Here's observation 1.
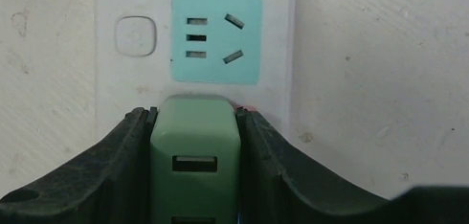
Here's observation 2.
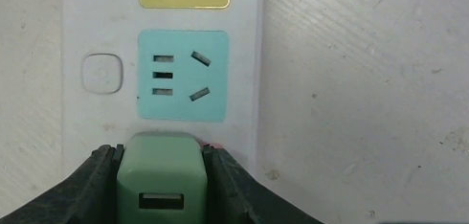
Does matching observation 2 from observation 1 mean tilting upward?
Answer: yes
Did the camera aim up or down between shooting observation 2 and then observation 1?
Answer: down
